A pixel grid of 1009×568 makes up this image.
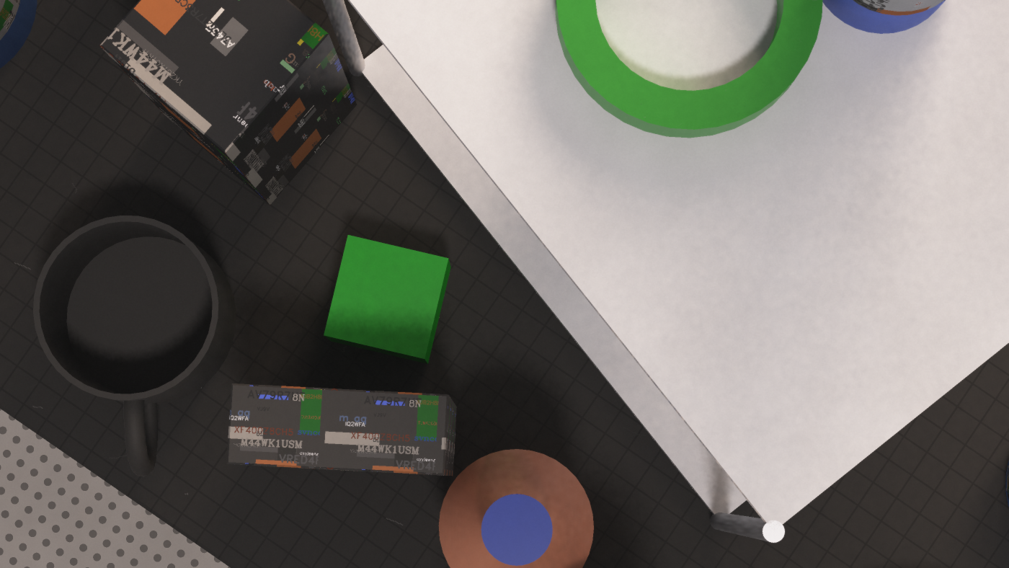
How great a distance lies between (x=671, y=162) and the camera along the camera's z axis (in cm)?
100.1

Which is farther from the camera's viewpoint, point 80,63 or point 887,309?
point 80,63

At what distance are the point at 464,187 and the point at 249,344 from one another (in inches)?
5.39

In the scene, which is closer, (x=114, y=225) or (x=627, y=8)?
(x=627, y=8)

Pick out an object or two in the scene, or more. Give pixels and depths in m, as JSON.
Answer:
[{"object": "cube", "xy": [388, 299], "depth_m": 1.203}, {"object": "box", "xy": [341, 429], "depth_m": 1.071}]

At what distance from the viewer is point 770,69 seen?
0.980 meters

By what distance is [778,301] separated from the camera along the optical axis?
0.996 metres

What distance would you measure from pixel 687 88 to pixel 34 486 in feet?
3.319

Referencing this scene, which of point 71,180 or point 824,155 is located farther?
point 71,180

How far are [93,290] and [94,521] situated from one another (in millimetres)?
663

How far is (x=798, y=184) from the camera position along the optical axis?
3.281 feet

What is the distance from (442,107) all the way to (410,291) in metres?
0.216

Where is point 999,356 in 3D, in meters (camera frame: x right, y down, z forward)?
(0.255, 0.037, 1.252)

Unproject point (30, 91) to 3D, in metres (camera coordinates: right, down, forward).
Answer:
(-0.246, -0.100, 1.264)

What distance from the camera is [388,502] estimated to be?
1.246 meters

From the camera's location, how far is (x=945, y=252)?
3.273 ft

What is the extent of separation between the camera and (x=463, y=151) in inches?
49.33

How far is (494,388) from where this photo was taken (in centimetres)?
125.1
